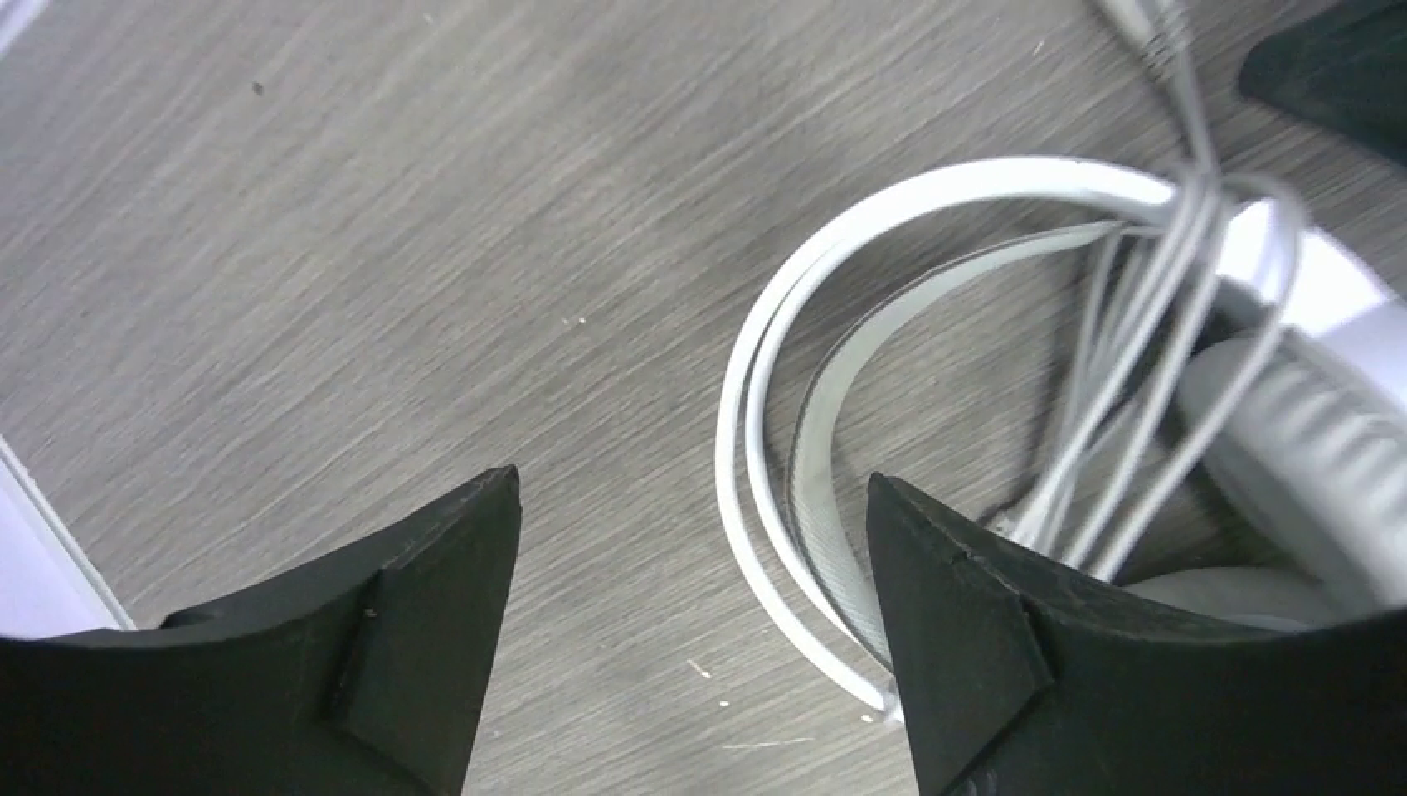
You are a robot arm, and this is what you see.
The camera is 25.2cm above the table.
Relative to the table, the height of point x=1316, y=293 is 6.0cm.
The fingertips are 11.3cm off the table.
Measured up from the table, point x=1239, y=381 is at 6.6cm.
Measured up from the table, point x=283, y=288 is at 0.0cm.
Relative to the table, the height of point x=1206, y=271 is 5.8cm.
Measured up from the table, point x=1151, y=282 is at 5.6cm.
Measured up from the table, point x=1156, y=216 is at 5.0cm.
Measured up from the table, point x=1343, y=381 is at 7.6cm.
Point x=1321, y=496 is 8.5cm above the table.
